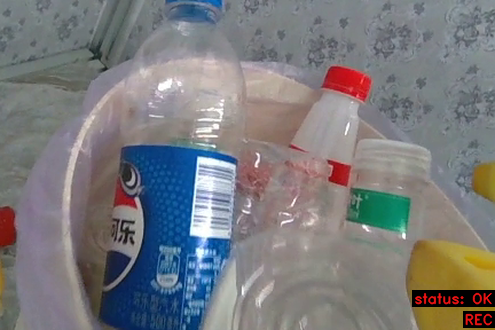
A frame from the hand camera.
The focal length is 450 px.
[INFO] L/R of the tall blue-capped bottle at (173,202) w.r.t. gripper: left
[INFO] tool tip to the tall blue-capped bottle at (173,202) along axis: 8 centimetres
